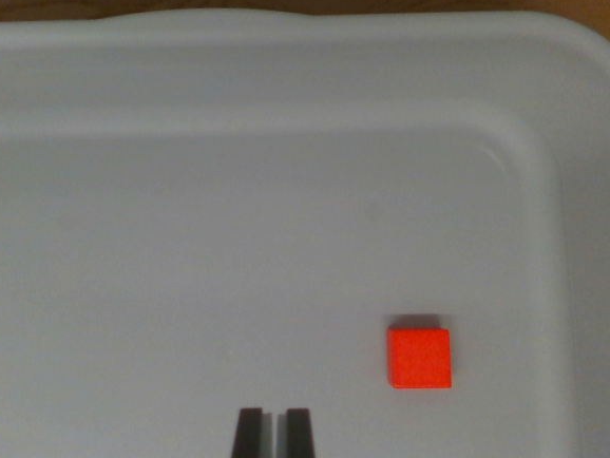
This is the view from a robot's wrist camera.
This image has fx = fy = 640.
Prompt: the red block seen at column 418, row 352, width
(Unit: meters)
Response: Best guess: 0.047 meters.

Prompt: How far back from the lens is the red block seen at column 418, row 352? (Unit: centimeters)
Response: That's 49.7 centimeters.

